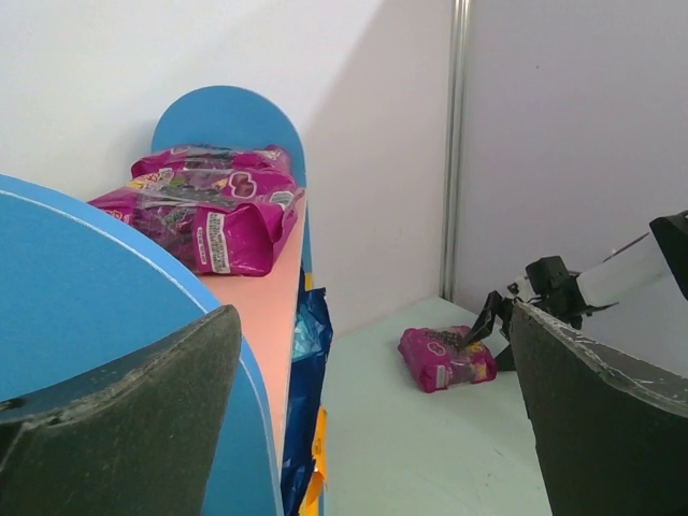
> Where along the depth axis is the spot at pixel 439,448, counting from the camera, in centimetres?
72.1 centimetres.
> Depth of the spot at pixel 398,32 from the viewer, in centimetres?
90.3 centimetres.
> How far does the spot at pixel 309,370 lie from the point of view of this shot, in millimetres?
377 millimetres.
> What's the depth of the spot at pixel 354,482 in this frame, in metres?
0.675 metres.
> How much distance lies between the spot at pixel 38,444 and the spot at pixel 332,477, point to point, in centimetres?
69.1 centimetres.
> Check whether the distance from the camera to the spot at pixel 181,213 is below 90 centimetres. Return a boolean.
True
